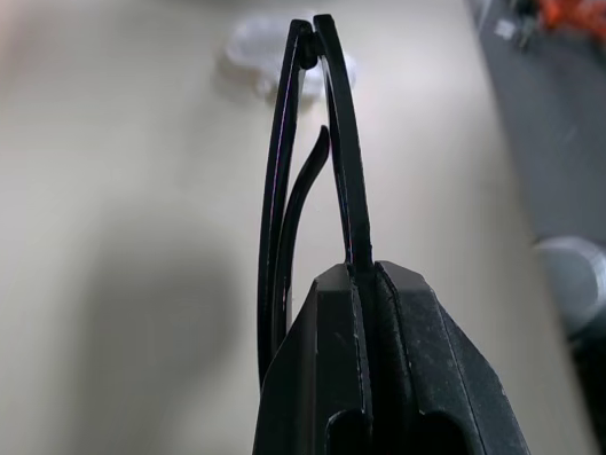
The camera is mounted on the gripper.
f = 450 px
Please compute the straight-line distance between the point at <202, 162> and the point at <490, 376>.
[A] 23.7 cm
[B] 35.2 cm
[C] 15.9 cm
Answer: C
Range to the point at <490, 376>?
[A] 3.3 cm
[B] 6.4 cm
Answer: B
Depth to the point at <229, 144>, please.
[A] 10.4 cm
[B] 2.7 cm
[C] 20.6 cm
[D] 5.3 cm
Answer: C
